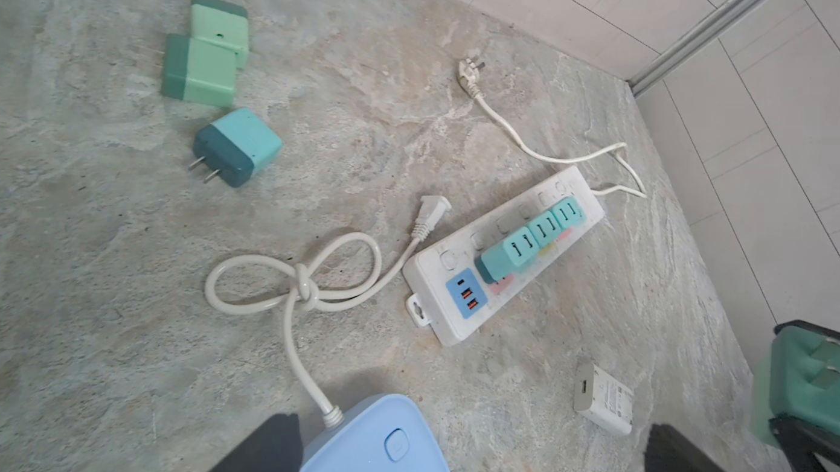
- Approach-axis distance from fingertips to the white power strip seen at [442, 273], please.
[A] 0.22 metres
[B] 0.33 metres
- [A] 0.22 metres
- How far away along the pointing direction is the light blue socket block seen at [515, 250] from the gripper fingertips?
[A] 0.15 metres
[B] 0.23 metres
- [B] 0.23 metres
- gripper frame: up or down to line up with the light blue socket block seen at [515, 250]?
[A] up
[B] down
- [B] down
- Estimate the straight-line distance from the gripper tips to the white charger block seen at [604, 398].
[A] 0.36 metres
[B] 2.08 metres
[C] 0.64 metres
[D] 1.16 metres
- [A] 0.36 metres
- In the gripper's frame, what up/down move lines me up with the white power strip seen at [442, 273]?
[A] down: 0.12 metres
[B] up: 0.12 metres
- [A] down: 0.12 metres
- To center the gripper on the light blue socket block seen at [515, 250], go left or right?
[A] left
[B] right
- [B] right
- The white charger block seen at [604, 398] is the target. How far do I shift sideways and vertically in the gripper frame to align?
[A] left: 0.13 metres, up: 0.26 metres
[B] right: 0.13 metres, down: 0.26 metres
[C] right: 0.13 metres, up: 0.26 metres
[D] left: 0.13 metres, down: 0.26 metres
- [B] right: 0.13 metres, down: 0.26 metres
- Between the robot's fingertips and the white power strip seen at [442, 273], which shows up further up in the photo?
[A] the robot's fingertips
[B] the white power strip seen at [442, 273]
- [B] the white power strip seen at [442, 273]
